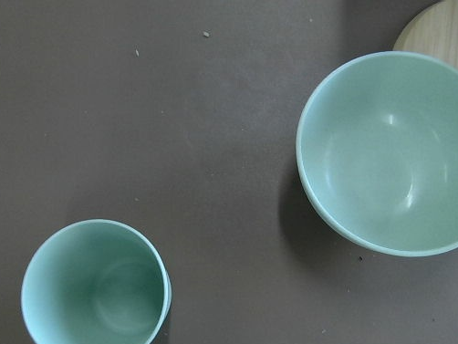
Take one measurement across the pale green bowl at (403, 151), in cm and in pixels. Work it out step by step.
Real size ≈ 13.4 cm
Edges: (404, 52), (404, 255)
Apparent size = 255 - 52 = 203 px
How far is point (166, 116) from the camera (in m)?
0.33
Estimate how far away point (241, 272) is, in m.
0.30
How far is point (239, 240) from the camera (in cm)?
30.9
